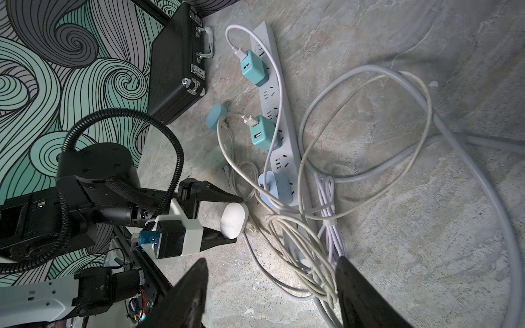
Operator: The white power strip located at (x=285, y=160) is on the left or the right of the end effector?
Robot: right
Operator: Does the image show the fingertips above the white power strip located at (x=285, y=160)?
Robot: no
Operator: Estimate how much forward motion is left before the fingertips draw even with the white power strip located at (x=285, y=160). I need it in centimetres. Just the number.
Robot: 19.6
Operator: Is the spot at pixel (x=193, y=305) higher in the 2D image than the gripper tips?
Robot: no
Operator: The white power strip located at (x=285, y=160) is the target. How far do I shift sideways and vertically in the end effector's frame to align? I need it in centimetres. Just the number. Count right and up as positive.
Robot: 2.6, -3.8
